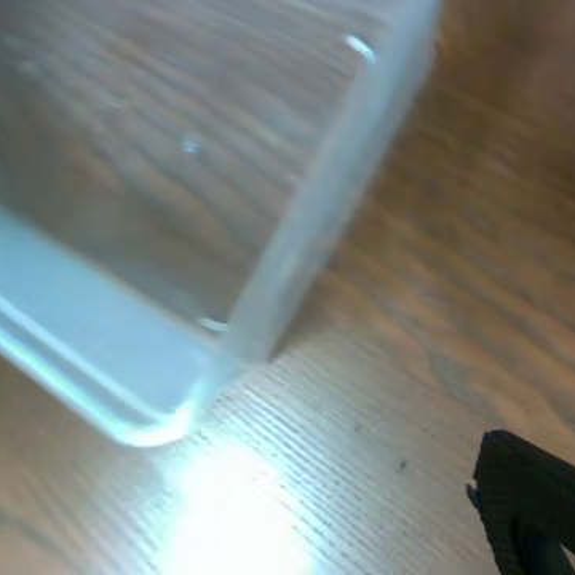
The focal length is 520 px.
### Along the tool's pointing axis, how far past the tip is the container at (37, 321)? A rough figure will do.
roughly 95 mm

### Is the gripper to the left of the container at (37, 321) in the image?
no

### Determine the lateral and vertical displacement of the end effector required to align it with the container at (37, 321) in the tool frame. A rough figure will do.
left 68 mm and down 20 mm

